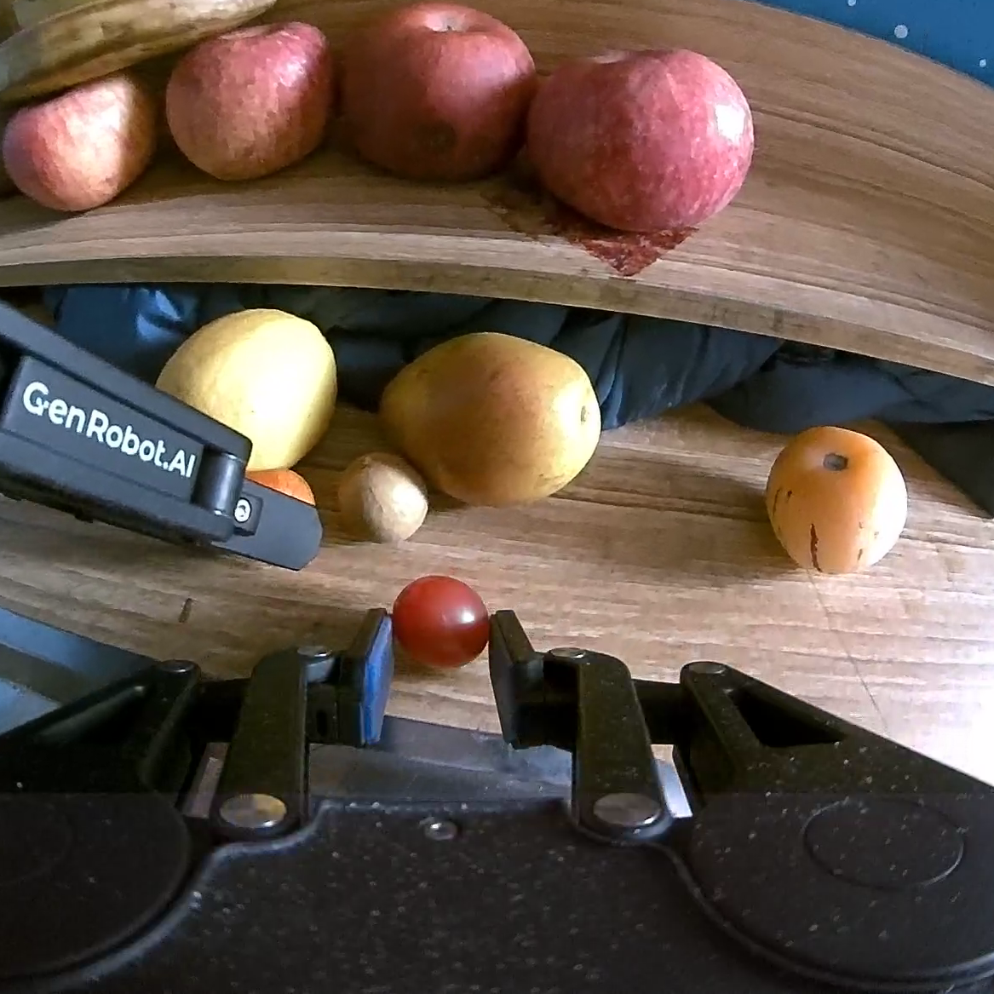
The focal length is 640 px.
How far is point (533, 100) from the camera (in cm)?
16.5
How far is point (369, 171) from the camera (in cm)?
20.5
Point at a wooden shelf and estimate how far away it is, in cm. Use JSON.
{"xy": [859, 169], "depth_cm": 19.8}
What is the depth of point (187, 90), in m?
0.173
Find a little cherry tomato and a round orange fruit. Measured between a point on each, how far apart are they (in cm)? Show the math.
Little cherry tomato: pixel (440, 621), depth: about 13.7 cm
Round orange fruit: pixel (836, 499), depth: about 15.4 cm
Offset across the image: about 11.4 cm
Depth offset = 15.4 - 13.7 = 1.7 cm
Distance = sqrt(offset across the image^2 + depth offset^2) = sqrt(11.4^2 + 1.7^2) = 11.5 cm
